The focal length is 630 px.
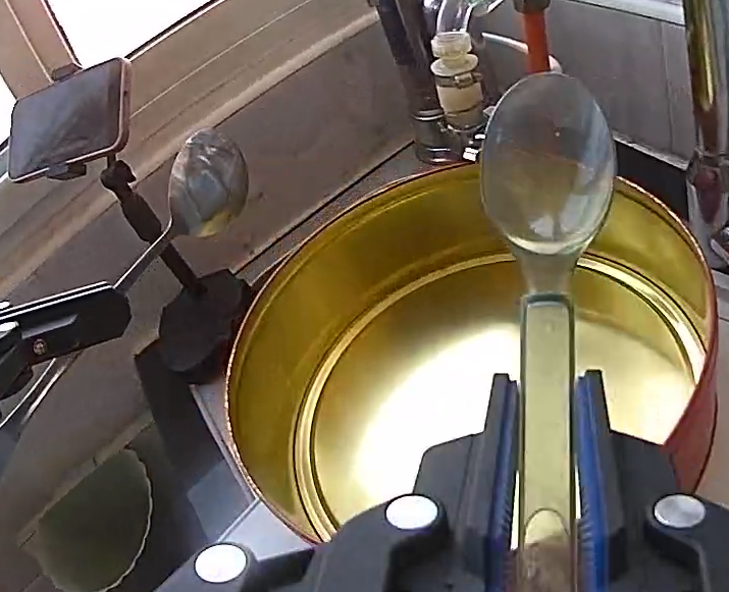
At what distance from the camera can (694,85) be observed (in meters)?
0.296

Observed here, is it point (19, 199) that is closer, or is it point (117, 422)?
point (19, 199)

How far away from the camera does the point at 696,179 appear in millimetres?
337

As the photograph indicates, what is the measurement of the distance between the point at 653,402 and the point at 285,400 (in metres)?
0.232

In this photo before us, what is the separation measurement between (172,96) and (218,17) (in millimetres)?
90

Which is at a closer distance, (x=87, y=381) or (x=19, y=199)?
(x=19, y=199)

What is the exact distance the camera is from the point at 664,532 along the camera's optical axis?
67 mm

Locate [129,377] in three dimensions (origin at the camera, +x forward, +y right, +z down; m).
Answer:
(0.667, -0.269, 0.093)

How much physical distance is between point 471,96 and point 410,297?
155 mm

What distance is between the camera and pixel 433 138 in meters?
0.627

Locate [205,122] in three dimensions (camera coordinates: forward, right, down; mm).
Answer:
(603, -168, -167)

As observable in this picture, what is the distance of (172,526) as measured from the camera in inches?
21.99

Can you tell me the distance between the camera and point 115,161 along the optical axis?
1.678 feet

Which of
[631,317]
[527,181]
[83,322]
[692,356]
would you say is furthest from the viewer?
[631,317]

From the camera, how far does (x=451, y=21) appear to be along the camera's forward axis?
0.356 meters

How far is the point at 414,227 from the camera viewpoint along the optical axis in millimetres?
446

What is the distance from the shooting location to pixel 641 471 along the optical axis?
3.29 inches

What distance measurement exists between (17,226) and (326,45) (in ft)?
1.230

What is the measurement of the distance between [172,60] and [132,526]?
0.459 m

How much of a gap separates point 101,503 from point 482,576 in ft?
2.155

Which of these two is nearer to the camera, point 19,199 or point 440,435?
point 440,435

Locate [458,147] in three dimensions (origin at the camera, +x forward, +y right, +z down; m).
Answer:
(0.404, 0.061, -0.099)

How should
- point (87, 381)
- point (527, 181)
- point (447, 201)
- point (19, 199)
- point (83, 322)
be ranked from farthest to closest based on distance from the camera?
point (87, 381) > point (19, 199) > point (447, 201) > point (83, 322) > point (527, 181)
